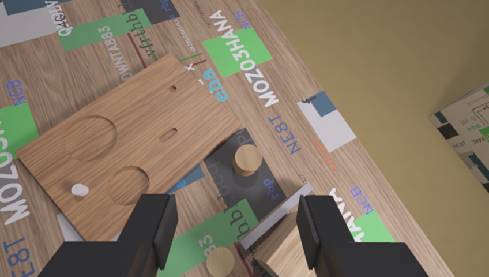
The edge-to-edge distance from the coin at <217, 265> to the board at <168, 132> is 7.0 centimeters.
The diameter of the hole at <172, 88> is 0.9 centimeters.
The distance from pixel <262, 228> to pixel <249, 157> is 6.6 centimeters.
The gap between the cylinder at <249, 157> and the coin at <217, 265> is 7.0 centimeters.
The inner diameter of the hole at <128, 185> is 3.7 centimeters.
